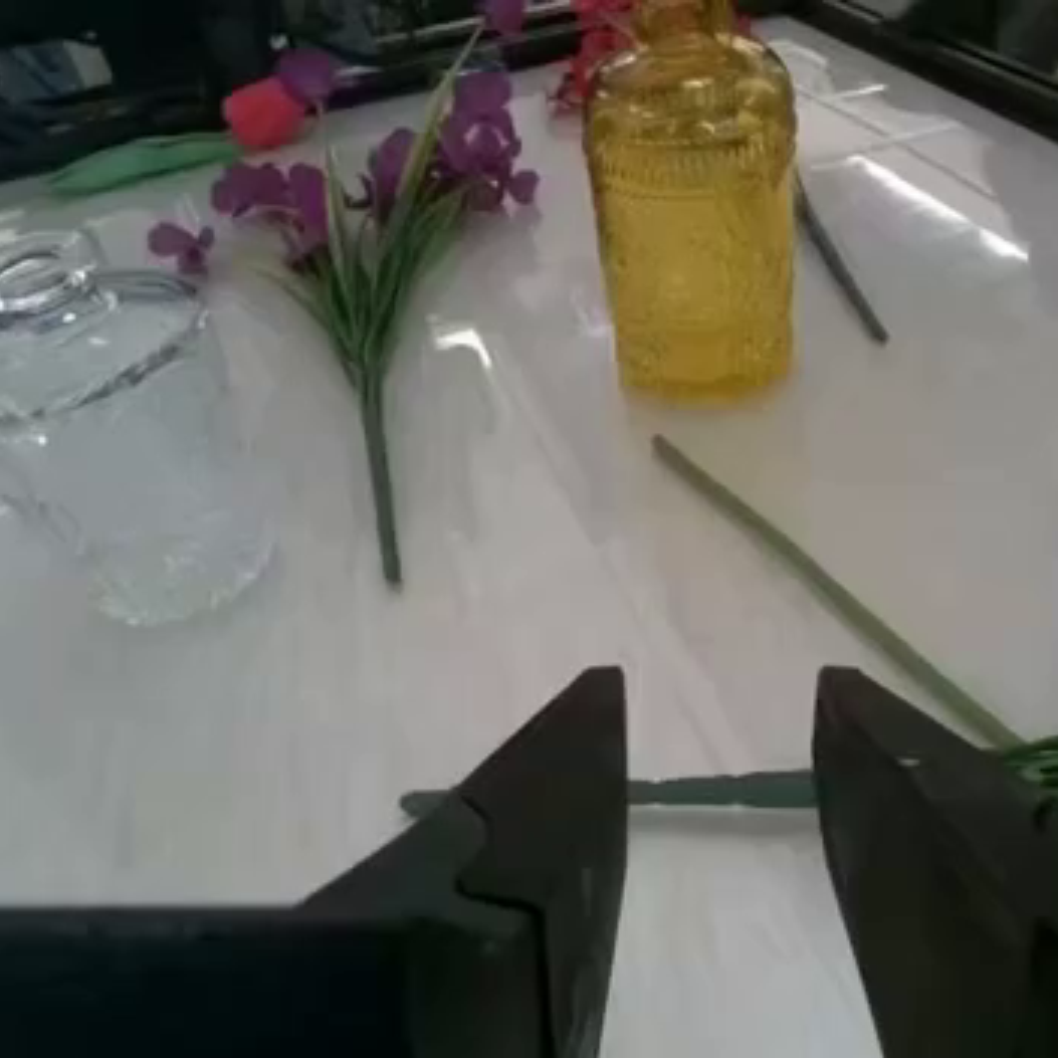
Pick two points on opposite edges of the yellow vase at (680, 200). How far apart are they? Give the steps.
Physical size ≈ 5.9 cm
Edges: (595, 200), (791, 200)
Size in the image = 791 - 595 = 196 px
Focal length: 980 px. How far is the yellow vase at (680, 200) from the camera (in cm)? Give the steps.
Distance from the camera = focal length × physical size / size in the image = 980 × 5.9 / 196 = 29.5 cm
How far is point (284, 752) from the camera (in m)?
0.234
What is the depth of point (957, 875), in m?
0.068
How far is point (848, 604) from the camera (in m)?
0.248
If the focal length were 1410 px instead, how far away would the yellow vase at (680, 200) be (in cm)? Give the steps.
Distance from the camera = focal length × physical size / size in the image = 1410 × 5.9 / 196 = 42.4 cm
